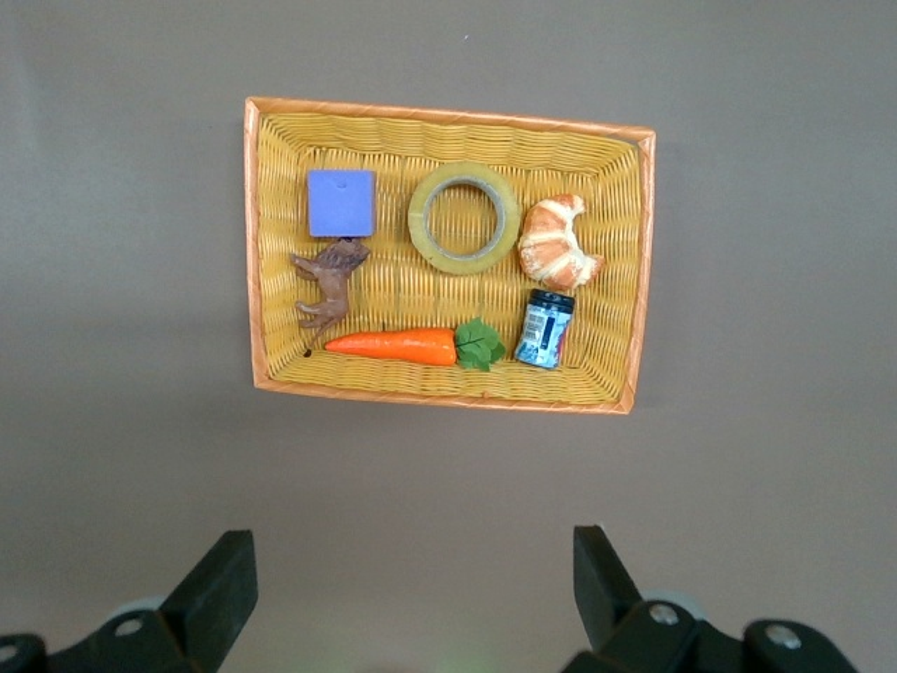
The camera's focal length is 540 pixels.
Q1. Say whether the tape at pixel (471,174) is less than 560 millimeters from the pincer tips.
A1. yes

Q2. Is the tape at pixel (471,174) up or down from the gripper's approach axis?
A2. up

